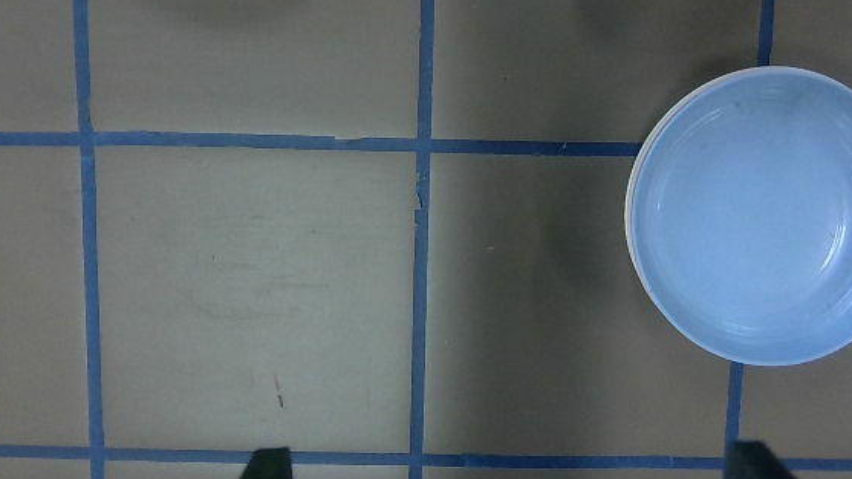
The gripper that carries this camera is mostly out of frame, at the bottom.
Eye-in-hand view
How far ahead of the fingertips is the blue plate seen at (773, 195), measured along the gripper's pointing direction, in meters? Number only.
0.358
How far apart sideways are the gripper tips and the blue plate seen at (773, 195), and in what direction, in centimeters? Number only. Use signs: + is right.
22.3
